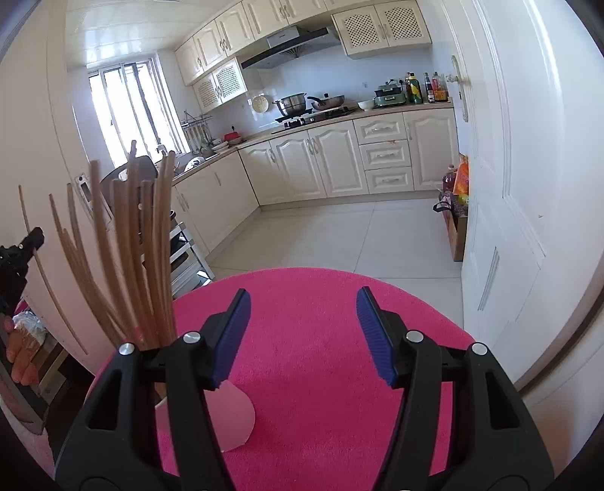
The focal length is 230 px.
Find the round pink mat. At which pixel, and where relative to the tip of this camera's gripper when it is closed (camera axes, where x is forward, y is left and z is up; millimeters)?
(321,339), offset (105, -18, -79)

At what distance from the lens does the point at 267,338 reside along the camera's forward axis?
25.5cm

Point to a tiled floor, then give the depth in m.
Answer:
(340,234), 1.708 m

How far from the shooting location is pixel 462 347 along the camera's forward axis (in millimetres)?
162

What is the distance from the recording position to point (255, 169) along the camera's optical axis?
2271mm

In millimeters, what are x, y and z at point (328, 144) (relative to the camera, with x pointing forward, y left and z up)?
(1841, -211, 742)

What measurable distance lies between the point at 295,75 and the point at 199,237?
182.1 cm

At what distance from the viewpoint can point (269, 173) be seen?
224.1cm

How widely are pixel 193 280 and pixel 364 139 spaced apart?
1.556 meters

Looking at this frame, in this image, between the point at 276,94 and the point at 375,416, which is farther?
the point at 276,94

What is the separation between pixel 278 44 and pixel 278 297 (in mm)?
2204

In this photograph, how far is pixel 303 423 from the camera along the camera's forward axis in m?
0.154

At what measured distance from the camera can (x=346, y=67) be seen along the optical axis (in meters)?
1.752

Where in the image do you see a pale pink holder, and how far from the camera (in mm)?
(231, 414), 136 mm

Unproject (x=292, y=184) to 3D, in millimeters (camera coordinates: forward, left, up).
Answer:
(2222, 105, 469)

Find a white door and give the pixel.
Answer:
(510, 189)

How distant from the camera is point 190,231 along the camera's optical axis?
1.724m

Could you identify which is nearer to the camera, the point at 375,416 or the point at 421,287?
the point at 375,416

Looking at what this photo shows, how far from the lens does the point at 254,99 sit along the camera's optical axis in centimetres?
230.1

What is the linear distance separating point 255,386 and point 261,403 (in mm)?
23
